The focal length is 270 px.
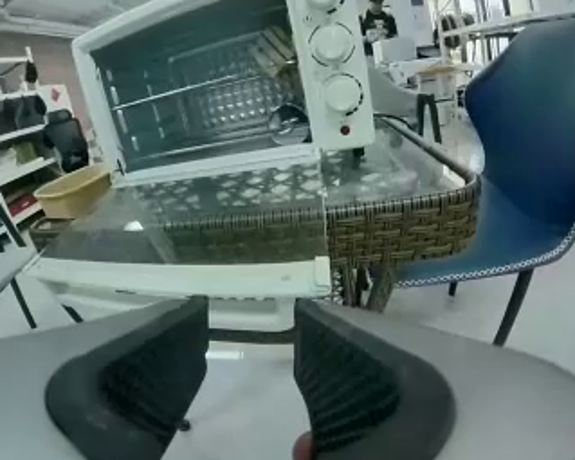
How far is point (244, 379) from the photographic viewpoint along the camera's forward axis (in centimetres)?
82.8

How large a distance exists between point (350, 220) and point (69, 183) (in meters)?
0.499

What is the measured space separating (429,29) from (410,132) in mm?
6157

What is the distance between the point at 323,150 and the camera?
0.342m

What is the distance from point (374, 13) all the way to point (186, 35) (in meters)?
3.494

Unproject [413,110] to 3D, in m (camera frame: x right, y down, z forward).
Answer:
(0.580, -0.505, 1.097)

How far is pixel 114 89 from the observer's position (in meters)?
0.355

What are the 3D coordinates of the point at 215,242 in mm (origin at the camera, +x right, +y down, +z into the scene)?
(-67, 13, 253)

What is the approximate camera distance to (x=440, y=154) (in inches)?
12.35

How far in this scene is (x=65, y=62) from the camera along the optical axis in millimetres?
2866

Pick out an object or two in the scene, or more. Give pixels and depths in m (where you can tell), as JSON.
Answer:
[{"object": "handle bar", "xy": [182, 280]}, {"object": "oven", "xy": [219, 73], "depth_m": 0.509}]

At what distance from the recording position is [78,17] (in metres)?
2.795

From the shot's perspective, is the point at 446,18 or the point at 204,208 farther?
the point at 446,18

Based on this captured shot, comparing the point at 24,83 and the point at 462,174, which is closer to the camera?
the point at 462,174

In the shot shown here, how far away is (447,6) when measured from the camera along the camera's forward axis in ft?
12.794

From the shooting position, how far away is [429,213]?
233 millimetres

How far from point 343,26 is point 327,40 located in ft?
0.093

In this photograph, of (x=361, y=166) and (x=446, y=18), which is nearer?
(x=361, y=166)
